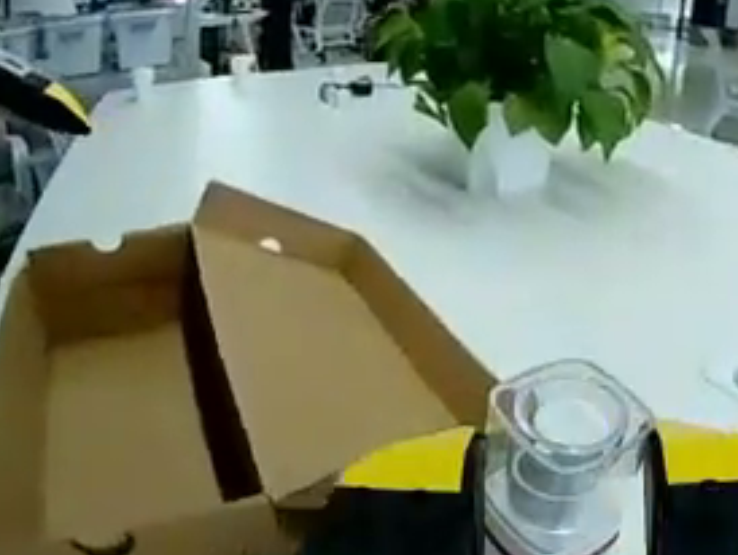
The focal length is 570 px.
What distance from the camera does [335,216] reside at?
68.4 centimetres

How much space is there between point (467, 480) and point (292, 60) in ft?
19.273

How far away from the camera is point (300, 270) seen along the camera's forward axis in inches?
18.83

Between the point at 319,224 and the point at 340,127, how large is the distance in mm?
605

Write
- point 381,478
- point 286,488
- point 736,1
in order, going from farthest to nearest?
1. point 736,1
2. point 286,488
3. point 381,478

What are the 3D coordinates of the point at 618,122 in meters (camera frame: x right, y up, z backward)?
(0.280, 0.176, -0.584)

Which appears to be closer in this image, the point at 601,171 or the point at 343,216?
the point at 343,216

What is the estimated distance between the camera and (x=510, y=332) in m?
0.452

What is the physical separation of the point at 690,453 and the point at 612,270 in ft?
1.575

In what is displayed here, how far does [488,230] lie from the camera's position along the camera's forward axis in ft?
2.062

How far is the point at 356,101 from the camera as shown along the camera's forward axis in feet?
4.144

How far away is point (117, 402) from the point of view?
1.284 ft

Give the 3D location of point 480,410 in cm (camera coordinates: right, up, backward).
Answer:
(6.4, -8.2, -33.6)

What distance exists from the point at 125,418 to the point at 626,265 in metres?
0.478

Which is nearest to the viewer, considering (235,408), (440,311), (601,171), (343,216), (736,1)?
(235,408)

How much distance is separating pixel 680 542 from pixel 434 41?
2.077 ft

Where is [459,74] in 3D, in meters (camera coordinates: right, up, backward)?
(0.097, 0.232, -0.615)

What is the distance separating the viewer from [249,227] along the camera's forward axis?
0.475 meters

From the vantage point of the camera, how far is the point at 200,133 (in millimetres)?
1070

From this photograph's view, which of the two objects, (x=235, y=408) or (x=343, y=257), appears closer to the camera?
(x=235, y=408)

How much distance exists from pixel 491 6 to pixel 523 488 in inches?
22.46

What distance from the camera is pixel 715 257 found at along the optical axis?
52.6 centimetres
